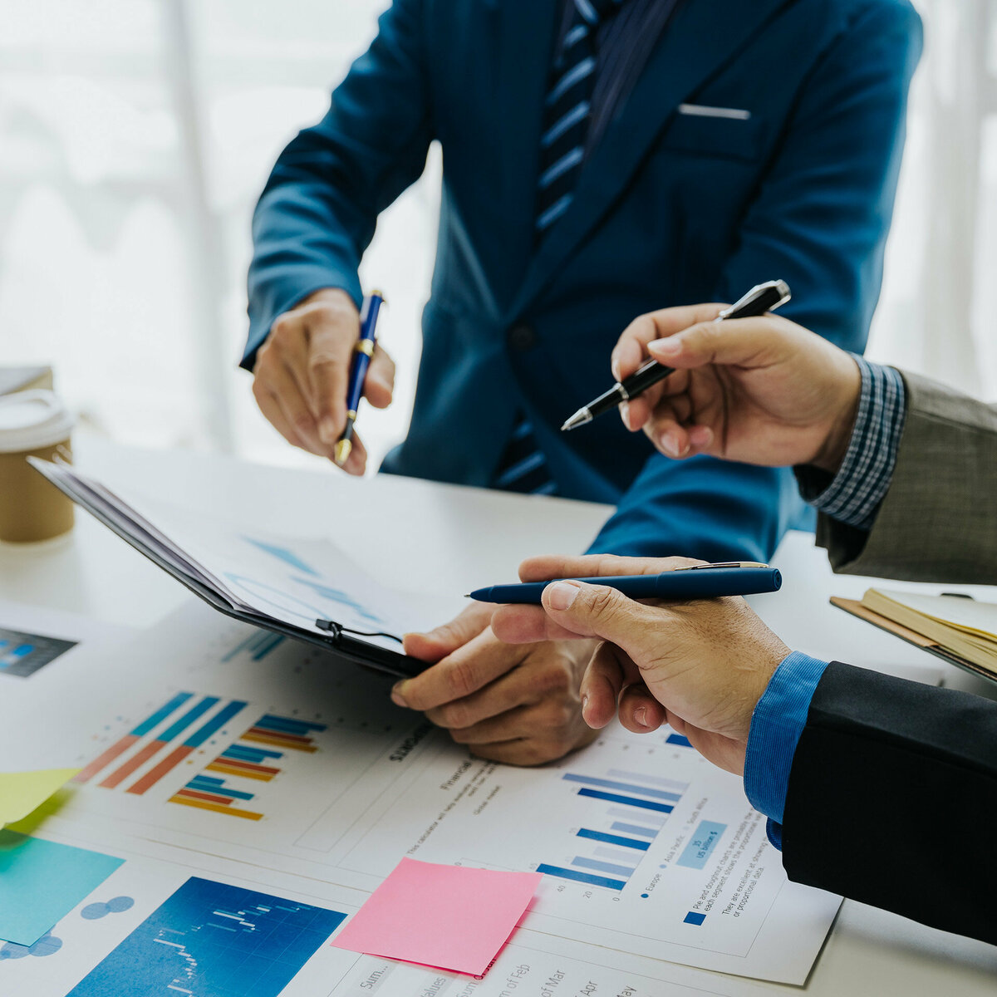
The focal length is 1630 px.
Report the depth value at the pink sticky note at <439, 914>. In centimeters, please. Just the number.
66.2
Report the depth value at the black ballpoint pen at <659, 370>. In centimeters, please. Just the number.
86.9
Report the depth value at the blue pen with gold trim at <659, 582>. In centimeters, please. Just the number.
68.5
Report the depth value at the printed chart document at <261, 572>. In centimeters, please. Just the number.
81.1
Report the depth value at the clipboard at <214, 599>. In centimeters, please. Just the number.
73.4
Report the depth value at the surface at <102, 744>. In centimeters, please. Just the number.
77.5
